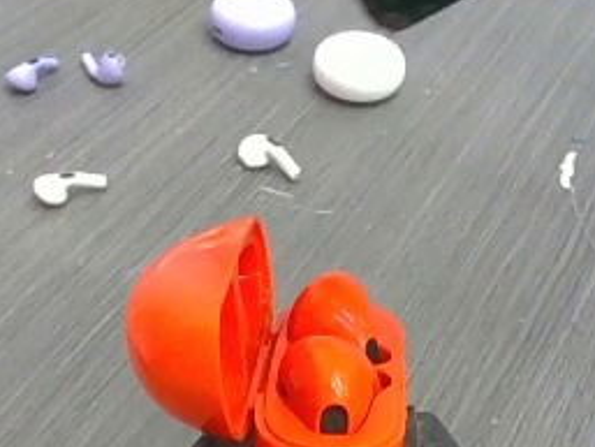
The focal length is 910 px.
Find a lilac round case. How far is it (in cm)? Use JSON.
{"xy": [251, 19], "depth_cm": 50.0}
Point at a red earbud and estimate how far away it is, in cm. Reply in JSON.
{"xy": [327, 378], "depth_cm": 11.8}
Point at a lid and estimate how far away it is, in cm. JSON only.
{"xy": [200, 311], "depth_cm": 11.6}
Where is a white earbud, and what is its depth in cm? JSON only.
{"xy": [255, 149], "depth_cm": 44.0}
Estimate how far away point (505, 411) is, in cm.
35.4
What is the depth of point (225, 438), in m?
0.124
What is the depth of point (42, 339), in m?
0.361
